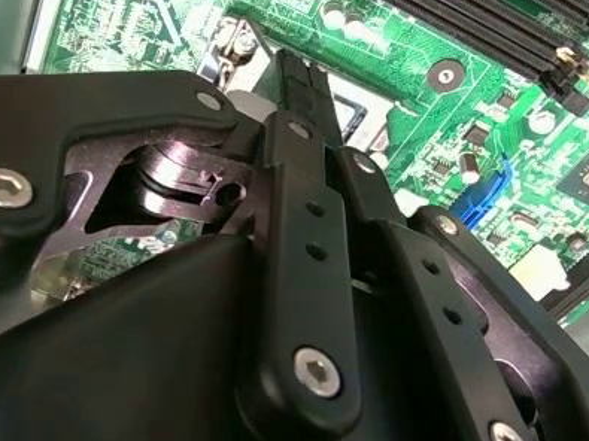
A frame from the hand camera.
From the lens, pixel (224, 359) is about 75 mm away.
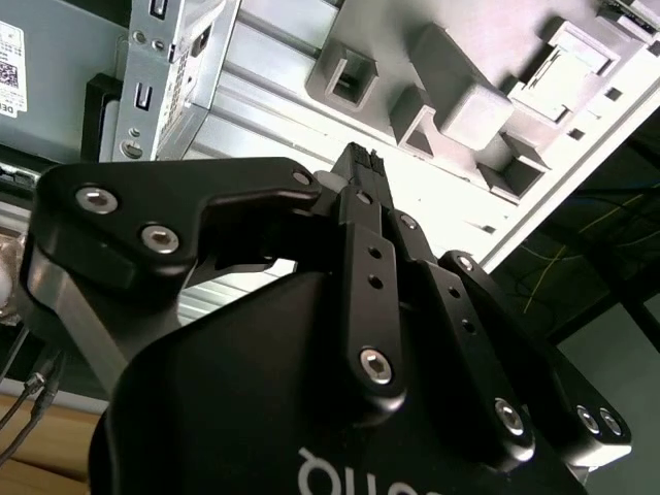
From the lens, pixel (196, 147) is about 369 mm away.
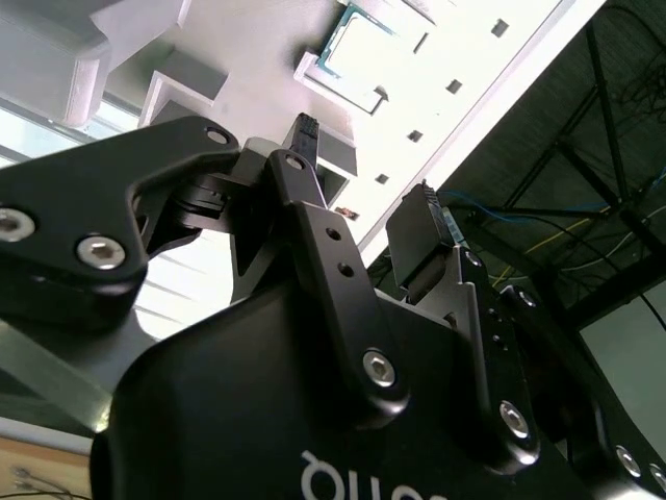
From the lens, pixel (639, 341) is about 1134 mm away.
